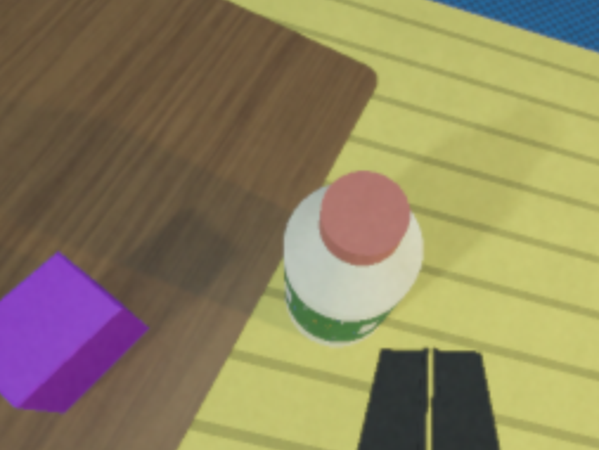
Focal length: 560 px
Q: Which is closer: the bottle at column 349, row 266, the block at column 48, row 337?
A: the bottle
Q: How far from the camera would you say point column 517, row 301 is? Use millimetres. Say it as you would aloud.
A: two hundred ninety-two millimetres
Q: farther from camera: point column 370, row 204 than point column 595, row 157? Yes or no?
A: no
